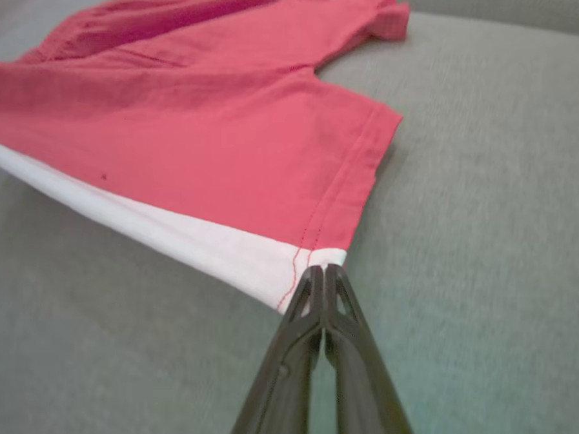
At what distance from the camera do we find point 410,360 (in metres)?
0.152

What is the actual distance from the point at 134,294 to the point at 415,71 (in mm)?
286

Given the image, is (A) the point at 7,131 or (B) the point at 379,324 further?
(A) the point at 7,131

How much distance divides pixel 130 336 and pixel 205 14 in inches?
12.45

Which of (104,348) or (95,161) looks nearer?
(104,348)

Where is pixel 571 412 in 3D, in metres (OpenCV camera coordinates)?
(0.132, 0.091, 0.126)

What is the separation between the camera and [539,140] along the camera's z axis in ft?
0.696

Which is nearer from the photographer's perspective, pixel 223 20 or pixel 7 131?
pixel 7 131

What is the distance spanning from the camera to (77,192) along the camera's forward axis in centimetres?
20.6

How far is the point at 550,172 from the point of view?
195 millimetres

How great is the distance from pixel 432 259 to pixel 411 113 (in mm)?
128

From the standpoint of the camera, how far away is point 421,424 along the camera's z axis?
5.42 inches

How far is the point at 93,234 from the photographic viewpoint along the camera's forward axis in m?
0.243

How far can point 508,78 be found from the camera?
0.857ft

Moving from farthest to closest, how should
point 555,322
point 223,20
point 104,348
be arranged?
1. point 223,20
2. point 104,348
3. point 555,322

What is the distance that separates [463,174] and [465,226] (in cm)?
4.1

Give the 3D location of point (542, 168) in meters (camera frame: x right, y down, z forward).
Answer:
(0.167, -0.033, 0.198)

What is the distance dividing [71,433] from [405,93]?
0.330m

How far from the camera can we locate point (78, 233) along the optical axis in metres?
0.248

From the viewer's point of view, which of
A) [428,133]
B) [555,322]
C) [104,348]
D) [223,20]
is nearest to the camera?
[555,322]

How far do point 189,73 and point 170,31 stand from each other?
101mm

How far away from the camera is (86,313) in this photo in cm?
21.2

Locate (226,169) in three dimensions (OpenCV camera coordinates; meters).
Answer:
(-0.041, -0.031, 0.220)
